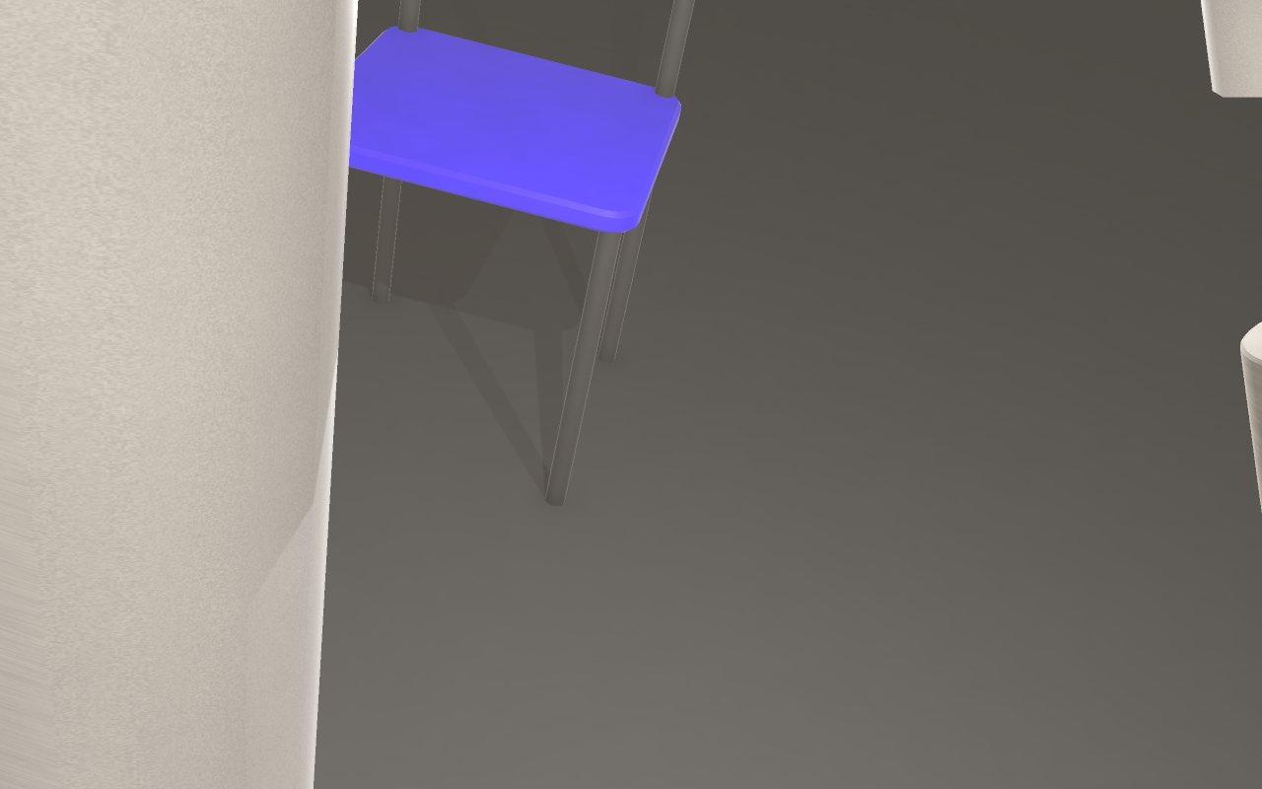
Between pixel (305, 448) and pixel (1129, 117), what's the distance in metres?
It's about 3.73 m.
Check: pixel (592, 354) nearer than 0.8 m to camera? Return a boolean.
false
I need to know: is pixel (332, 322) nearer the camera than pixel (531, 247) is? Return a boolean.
true
